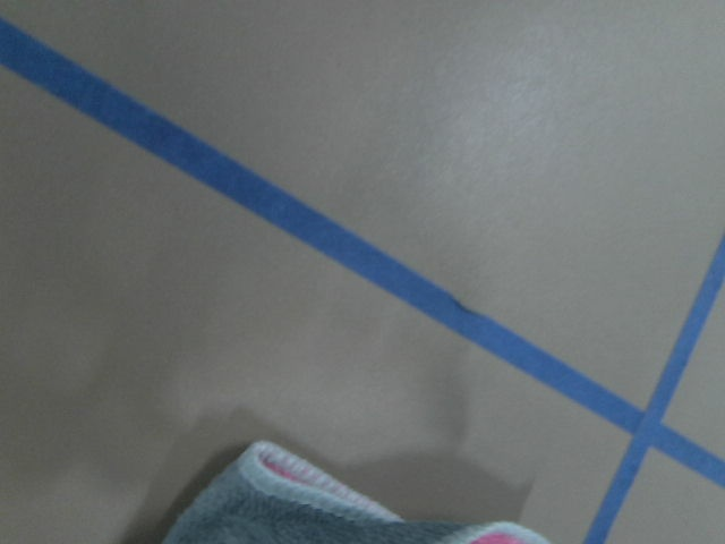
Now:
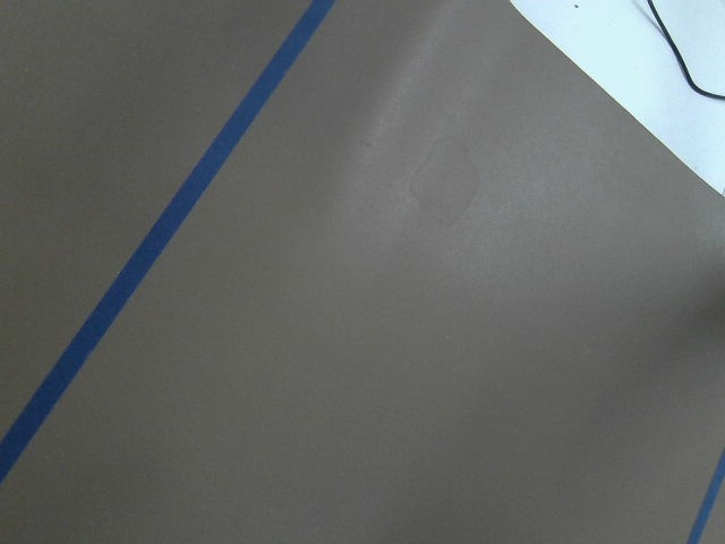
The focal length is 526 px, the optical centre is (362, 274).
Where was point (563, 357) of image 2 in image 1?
out of view
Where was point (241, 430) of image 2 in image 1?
out of view
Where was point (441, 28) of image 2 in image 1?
out of view
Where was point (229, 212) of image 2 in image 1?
out of view
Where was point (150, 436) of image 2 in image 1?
out of view
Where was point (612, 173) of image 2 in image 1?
out of view
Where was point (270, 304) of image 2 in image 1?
out of view
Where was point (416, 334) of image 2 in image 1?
out of view
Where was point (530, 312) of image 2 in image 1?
out of view
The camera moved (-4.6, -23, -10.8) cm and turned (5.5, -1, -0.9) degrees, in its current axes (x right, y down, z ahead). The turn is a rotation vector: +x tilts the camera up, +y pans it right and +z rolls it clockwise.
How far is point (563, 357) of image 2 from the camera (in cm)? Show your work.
Match in image 1: out of view, so can't triangulate
Estimated depth: about 32.9 cm
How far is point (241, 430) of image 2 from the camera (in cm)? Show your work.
Match in image 1: out of view, so can't triangulate
Estimated depth: about 26.7 cm
